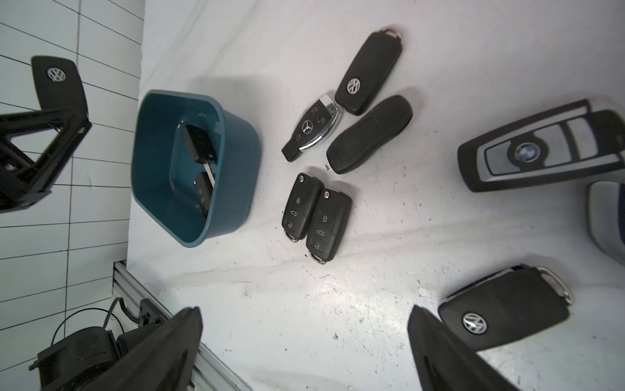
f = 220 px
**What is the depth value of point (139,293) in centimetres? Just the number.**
48.7

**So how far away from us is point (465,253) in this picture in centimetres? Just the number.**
16.0

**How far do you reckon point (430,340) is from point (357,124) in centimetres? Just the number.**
15.2

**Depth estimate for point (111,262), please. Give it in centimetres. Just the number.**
57.1

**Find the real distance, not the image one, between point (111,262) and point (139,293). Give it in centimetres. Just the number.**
16.4

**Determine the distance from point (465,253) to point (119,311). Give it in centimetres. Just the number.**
72.0

